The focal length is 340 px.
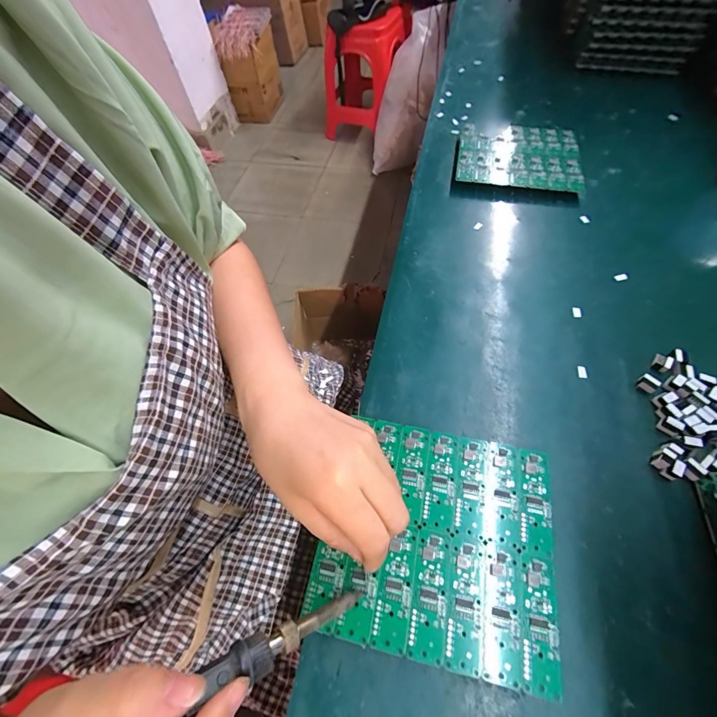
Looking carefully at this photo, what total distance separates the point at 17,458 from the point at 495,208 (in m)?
0.47

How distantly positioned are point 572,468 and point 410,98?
158.8 centimetres

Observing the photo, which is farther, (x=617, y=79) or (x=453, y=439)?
(x=617, y=79)

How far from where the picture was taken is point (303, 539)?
0.35 metres

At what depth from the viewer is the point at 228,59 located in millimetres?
1530

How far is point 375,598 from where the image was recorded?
21.1cm

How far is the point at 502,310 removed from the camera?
1.092ft

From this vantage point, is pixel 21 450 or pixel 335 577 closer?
pixel 21 450

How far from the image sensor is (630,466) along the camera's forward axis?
0.842 ft

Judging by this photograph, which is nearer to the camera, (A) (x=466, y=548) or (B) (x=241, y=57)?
(A) (x=466, y=548)

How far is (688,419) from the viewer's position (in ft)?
0.86

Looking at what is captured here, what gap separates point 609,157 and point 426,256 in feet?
1.02

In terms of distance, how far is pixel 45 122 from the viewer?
0.460ft

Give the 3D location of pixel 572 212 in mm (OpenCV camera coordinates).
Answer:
(254, -174, 402)

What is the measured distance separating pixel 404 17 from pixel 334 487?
183.0 centimetres

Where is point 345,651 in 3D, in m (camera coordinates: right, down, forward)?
(-0.008, 0.180, 0.208)

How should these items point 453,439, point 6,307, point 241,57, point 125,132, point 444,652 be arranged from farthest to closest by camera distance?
point 241,57 > point 453,439 > point 444,652 > point 125,132 > point 6,307

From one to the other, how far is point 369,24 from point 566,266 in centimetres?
149.0

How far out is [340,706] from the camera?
196mm

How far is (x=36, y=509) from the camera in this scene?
0.15 m

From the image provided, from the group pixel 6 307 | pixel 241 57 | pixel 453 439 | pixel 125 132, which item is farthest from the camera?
pixel 241 57

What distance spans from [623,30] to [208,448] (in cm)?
82.4

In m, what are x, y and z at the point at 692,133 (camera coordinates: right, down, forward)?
(0.482, -0.325, 0.489)
